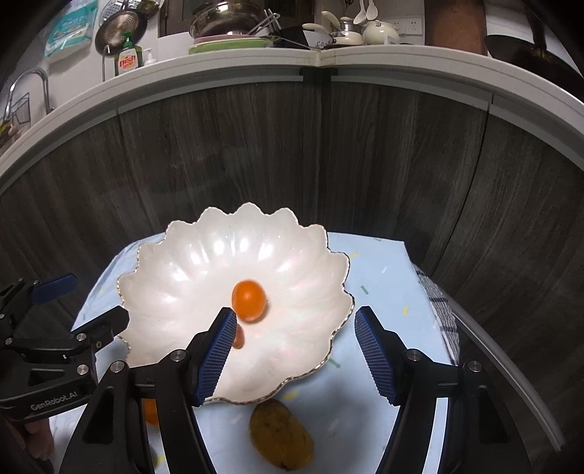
Depth to the spot at pixel (451,199), please. about 27.3 centimetres
Depth to the yellow-brown oblong fruit @ (281,434), please. about 14.1 centimetres
Depth to the cloth @ (383,277), please. about 30.6 centimetres
Depth to the spot at pixel (209,230), please. about 32.6 centimetres
Depth to the spot at pixel (305,129), please. about 48.0 centimetres
Depth to the spot at pixel (408,158), please. about 31.7 centimetres
